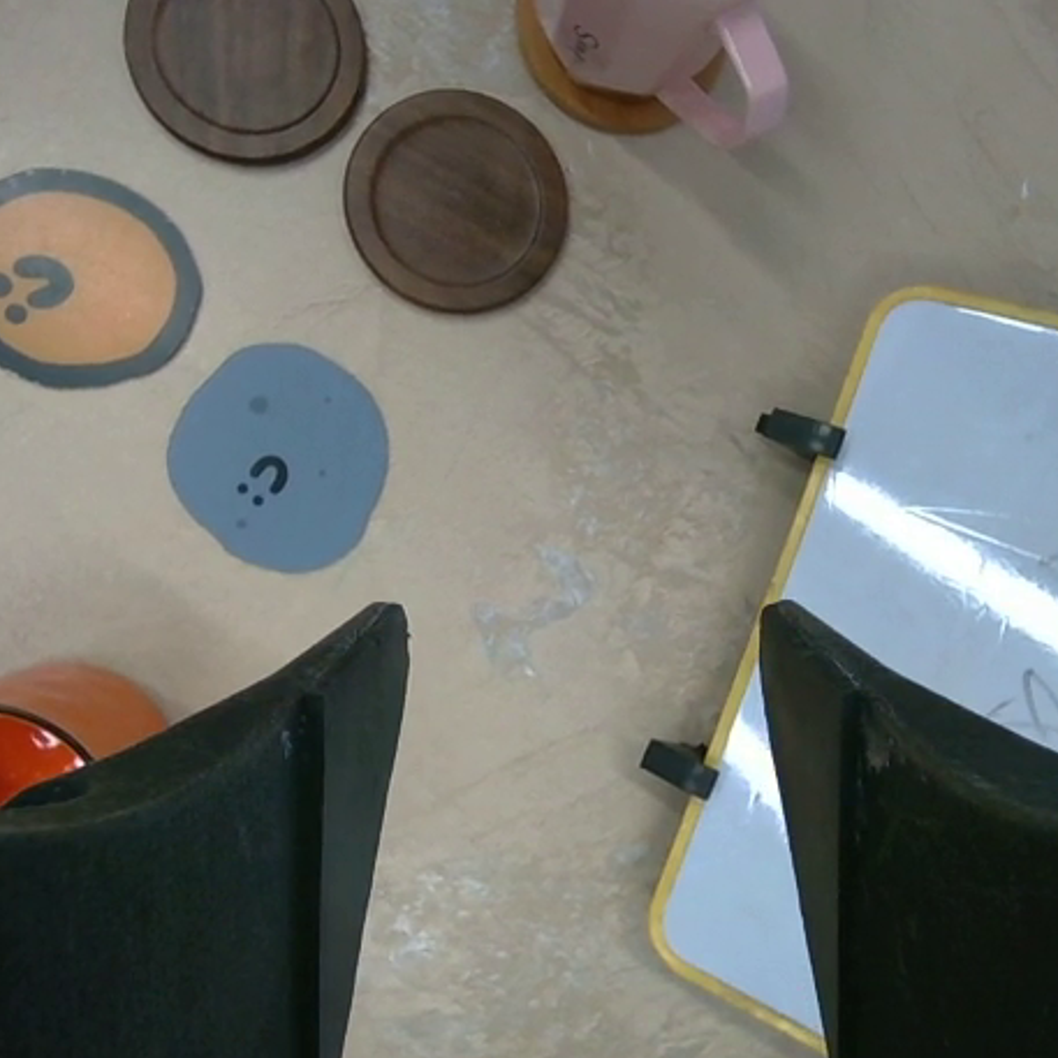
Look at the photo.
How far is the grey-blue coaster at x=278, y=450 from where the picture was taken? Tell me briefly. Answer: The z-distance from the camera to the grey-blue coaster at x=278, y=450 is 14.3 in.
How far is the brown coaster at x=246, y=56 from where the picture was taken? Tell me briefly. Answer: The z-distance from the camera to the brown coaster at x=246, y=56 is 13.8 in.
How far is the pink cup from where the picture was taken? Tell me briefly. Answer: The z-distance from the camera to the pink cup is 11.5 in.
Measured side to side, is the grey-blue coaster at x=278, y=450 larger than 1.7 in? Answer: Yep
